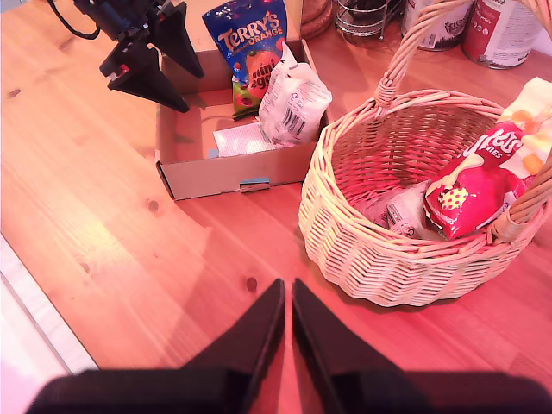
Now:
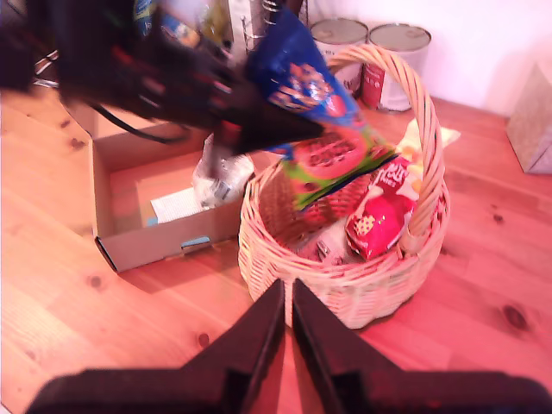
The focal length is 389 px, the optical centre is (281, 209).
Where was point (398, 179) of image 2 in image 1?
[507, 150]
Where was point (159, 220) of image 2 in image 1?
[221, 153]
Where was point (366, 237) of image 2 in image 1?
[454, 213]
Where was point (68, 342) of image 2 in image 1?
[121, 261]
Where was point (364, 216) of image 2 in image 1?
[455, 187]
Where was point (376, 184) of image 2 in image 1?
[475, 151]
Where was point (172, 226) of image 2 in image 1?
[232, 161]
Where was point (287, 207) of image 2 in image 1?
[360, 161]
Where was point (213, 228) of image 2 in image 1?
[275, 170]
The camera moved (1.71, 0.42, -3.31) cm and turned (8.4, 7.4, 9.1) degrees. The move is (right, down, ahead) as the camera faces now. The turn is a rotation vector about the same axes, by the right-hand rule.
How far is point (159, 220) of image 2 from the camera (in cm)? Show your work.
Same point in image 1: (221, 153)
Lens distortion: small
With the camera's turn undone = (221, 153) rotated by (-8.4, -7.4, -9.1) degrees = (165, 224)
Parallax in x = 165 - 159 = 6 px, too small to triangulate
Depth by eye ≈ 51.7 cm
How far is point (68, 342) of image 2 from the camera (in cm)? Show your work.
Same point in image 1: (121, 261)
Lens distortion: small
With the camera's turn undone = (121, 261) rotated by (-8.4, -7.4, -9.1) degrees = (68, 358)
Parallax in y = 358 - 342 = 16 px
Pixels from centre = 358 - 209 = 149 px
Depth = (focal length * move down - pixels from centre * move ahead) / parallax = (389 * 0.42 - 149 * (-3.31)) / 16 = (163.38 - (-493.19)) / 16 = 656.57 / 16 = 41.0 cm
